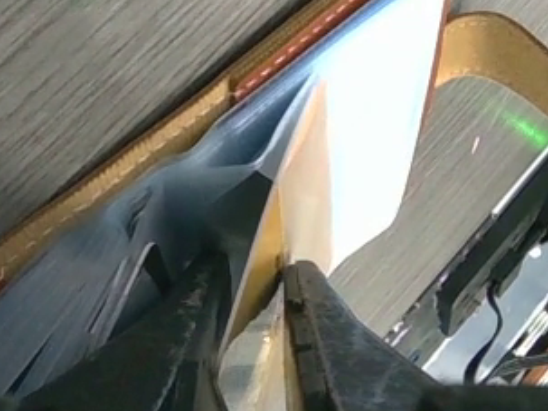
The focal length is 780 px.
<question>Work out how much farther the point at (257, 194) lies from the camera than the point at (100, 15) does. Roughly is fine.</question>
<answer>The point at (257, 194) is 3 cm farther back.</answer>
<question>Compared with the point at (301, 174), is the point at (53, 353) farther from the camera? Return a boolean.</question>
<answer>false</answer>
<question>does the point at (225, 288) exceed 6 cm in distance from the camera
Return a boolean.</question>
<answer>true</answer>
<question>I'd like the distance from the camera to the point at (75, 64). Roughly is fine.</question>
<answer>10 cm or so.</answer>
<question>How far is the point at (225, 288) located from the point at (53, 353)? Roughly is fine.</question>
<answer>Looks like 3 cm.</answer>
<question>Measure how far the point at (301, 174) and the point at (75, 64) are from each other. Roughly is fine.</question>
<answer>Best guess: 5 cm.</answer>
